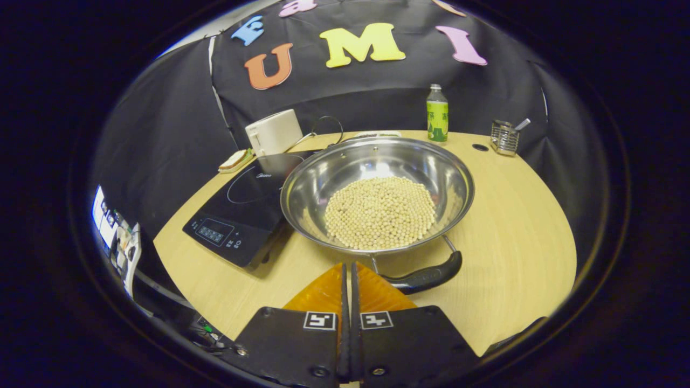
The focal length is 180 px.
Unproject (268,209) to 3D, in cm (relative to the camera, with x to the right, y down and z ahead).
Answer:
(-12.5, 2.0, 26.2)

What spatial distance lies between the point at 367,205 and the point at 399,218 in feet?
0.19

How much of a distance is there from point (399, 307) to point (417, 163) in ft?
0.94

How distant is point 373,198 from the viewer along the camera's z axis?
0.931ft

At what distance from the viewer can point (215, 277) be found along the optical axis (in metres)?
0.20

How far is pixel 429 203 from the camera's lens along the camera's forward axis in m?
0.25

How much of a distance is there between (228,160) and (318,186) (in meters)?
0.55

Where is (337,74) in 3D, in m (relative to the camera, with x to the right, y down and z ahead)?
(-0.040, -0.648, 0.605)

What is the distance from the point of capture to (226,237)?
0.703ft

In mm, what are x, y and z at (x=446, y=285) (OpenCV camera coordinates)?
(118, 116, 156)

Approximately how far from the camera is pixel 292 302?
0.273 ft

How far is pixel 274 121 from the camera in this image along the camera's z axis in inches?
20.65

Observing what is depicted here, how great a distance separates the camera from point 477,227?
20.7 cm

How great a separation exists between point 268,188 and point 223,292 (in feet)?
0.77

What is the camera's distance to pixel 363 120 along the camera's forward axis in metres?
0.74

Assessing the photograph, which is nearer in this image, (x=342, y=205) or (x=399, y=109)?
(x=342, y=205)

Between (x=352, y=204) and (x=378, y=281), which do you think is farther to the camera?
(x=352, y=204)

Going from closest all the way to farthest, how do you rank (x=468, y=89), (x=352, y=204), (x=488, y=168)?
(x=352, y=204) → (x=488, y=168) → (x=468, y=89)

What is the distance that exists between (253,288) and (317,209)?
173 mm

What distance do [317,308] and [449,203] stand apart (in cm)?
22.1

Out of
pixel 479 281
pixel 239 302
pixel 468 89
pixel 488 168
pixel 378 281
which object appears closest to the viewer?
pixel 378 281

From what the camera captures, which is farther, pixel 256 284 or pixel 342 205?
pixel 342 205

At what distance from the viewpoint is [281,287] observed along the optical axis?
0.19 meters
